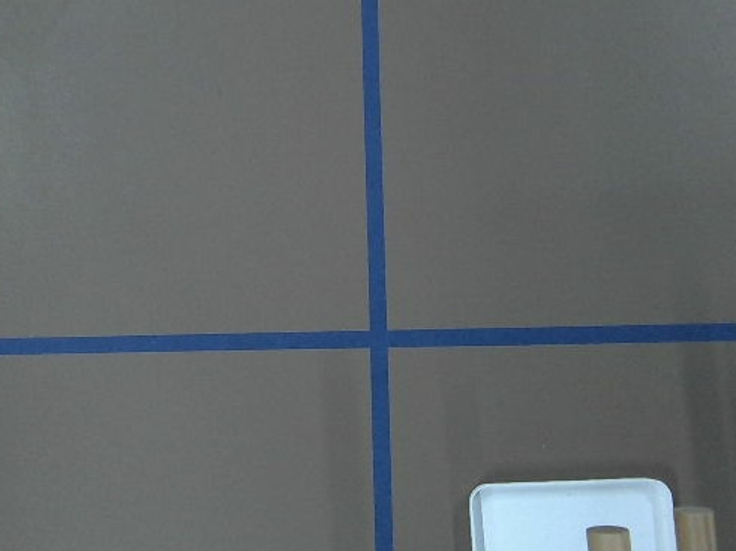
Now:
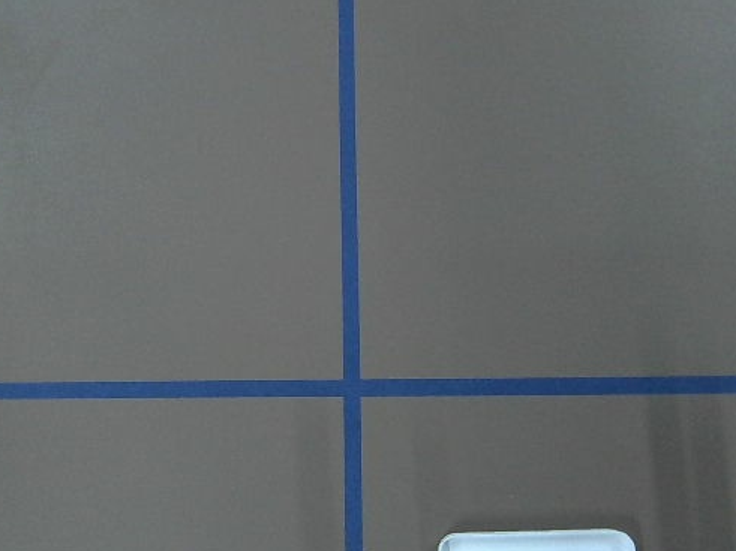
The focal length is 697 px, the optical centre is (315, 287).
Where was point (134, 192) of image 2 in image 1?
[152, 142]
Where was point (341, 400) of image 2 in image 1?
[367, 351]
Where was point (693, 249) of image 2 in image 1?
[729, 193]
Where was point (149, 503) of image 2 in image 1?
[173, 458]
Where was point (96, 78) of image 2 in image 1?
[111, 26]
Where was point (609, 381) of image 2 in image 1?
[643, 328]
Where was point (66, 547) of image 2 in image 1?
[90, 502]
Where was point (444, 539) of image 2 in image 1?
[475, 490]
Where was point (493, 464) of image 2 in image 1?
[525, 415]
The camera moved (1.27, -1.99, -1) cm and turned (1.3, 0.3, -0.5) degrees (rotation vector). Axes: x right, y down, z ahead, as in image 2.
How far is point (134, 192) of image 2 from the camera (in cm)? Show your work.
Match in image 1: (152, 142)
Lens distortion: small
Without the rotation = (152, 142) rotated by (-1.3, -0.3, 0.5) degrees = (150, 157)
Shift in y = 157 - 192 = -35 px
Pixels from centre = 157 - 287 = -130 px
Depth = (focal length · move down - pixels from centre · move ahead) / shift = (697 · (-1.99) - (-130) · (-1)) / (-35) = (-1387.03 - 130) / (-35) = -1517.03 / (-35) = 43.3 cm
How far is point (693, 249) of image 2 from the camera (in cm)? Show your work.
Match in image 1: (729, 193)
Lens distortion: small
Without the rotation = (729, 193) rotated by (-1.3, -0.3, 0.5) degrees = (724, 213)
Shift in y = 213 - 249 = -36 px
Pixels from centre = 213 - 287 = -74 px
Depth = (focal length · move down - pixels from centre · move ahead) / shift = (697 · (-1.99) - (-74) · (-1)) / (-36) = (-1387.03 - 74) / (-36) = -1461.03 / (-36) = 40.6 cm
